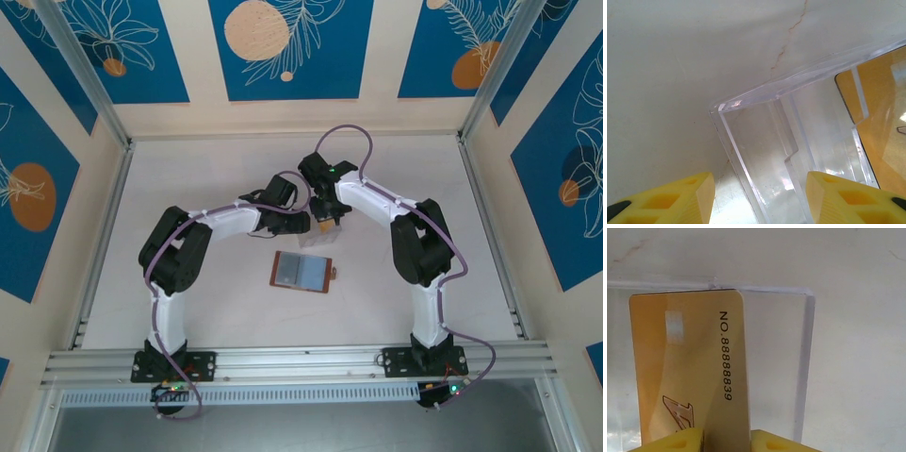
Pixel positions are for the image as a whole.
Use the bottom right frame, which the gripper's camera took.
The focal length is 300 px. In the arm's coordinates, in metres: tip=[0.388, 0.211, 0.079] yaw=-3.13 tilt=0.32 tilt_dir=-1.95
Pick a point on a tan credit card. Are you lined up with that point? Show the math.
Tan credit card: at (687, 359)
Where the gripper would land: (727, 443)
Gap right in the image ≈ -0.013 m
Gap up in the image ≈ 0.026 m
Image right, in the arm's axes = (cos(yaw), sin(yaw)) = (cos(-3.13), sin(-3.13)) = (-1.000, -0.012)
Image up, in the arm's axes = (-sin(yaw), cos(yaw)) = (0.012, -1.000)
Move = gap right * image right + gap up * image up = -0.013 * (-1.000, -0.012) + 0.026 * (0.012, -1.000) = (0.013, -0.026) m
Target = tip + move = (0.388, 0.211) + (0.013, -0.026) = (0.401, 0.185) m
Length of the move = sqrt(0.013^2 + (-0.026)^2) = 0.029 m
Lined up (within 0.02 m)? 0.029 >= 0.02, so no
